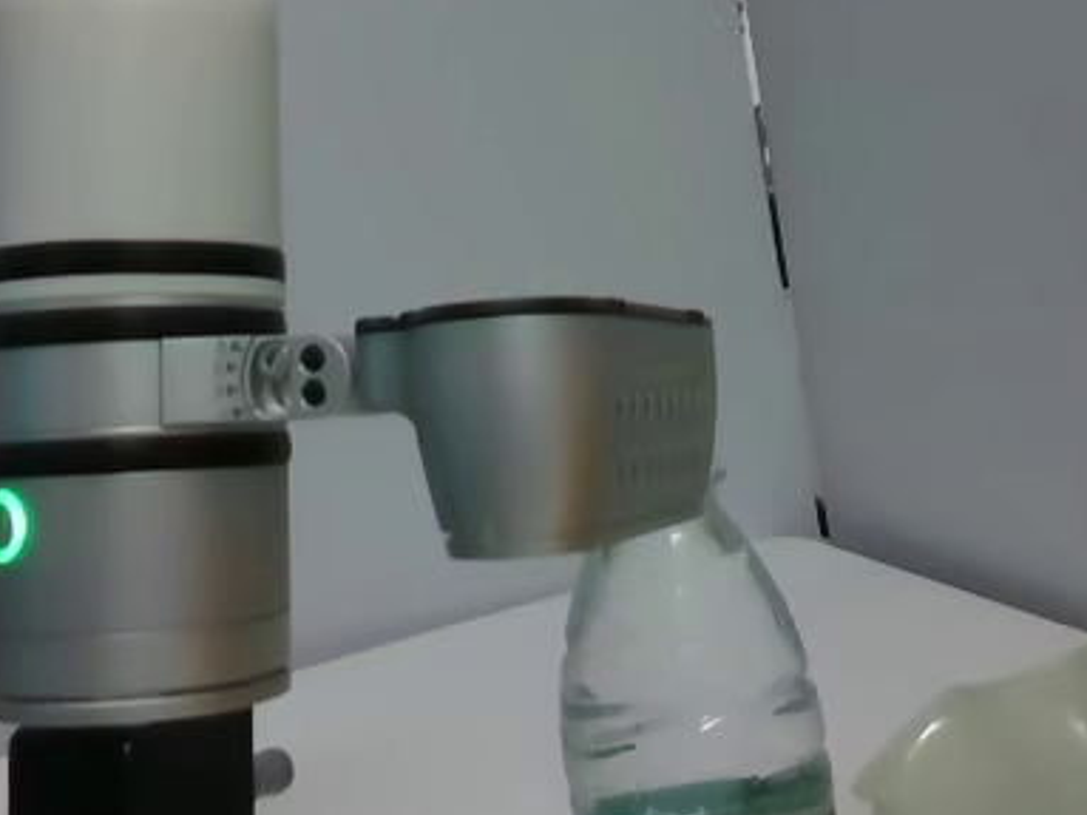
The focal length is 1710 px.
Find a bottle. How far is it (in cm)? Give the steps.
Pixel: (688, 699)
Endpoints: (562, 728), (812, 687)
Span in pixels = √((812 − 562)² + (728 − 687)²) = 253 px
Physical span ≈ 5.7 cm
Distance from the camera = focal length × physical span / span in pixels = 1710 × 5.7 / 253 = 38.5 cm
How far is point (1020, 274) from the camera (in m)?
0.721
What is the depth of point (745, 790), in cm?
37.1
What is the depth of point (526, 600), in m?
0.866
